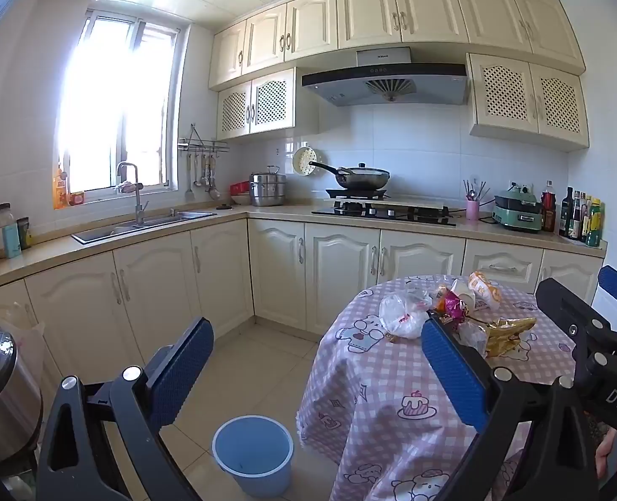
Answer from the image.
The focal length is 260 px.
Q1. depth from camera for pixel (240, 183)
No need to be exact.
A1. 1.9 m.

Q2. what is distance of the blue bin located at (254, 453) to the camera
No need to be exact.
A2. 0.7 m.

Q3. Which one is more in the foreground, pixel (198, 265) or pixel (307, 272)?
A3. Pixel (198, 265).

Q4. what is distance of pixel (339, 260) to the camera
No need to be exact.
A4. 1.3 m.

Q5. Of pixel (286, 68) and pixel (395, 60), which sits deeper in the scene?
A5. Pixel (286, 68).

